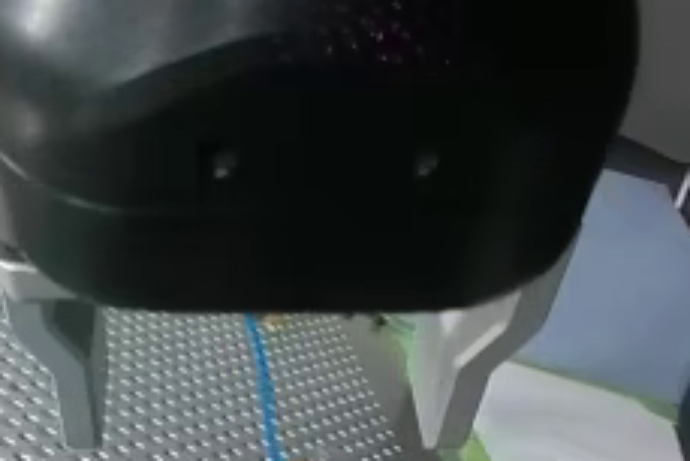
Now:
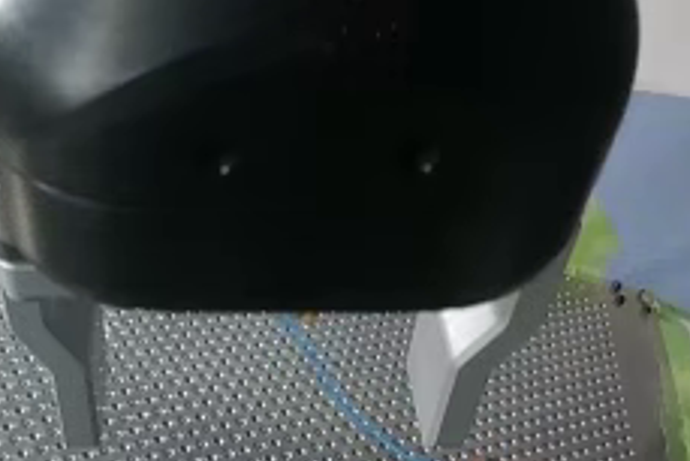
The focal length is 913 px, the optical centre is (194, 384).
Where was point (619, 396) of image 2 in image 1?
[379, 414]
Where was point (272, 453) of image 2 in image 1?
out of view
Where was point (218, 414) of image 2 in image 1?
out of view
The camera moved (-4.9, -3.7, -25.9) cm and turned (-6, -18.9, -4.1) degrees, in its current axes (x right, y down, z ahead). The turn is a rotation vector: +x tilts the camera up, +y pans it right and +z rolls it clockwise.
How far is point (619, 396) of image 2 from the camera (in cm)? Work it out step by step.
Match in image 1: (379, 414)
Lens distortion: small
With the camera's turn undone = (379, 414) rotated by (6, 18.9, 4.1) degrees = (730, 342)
Parallax in x = 730 - 619 = 111 px
Pixels from centre = 730 - 194 = 536 px
Depth = (focal length * move right - pixels from centre * move ahead) / parallax = (913 * (-4.9) - 536 * (-25.9)) / 111 = (-4473.7 - (-13882.4)) / 111 = 9408.7 / 111 = 84.8 cm
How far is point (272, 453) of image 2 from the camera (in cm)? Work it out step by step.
Match in image 1: out of view, so can't triangulate
Depth: about 67.1 cm
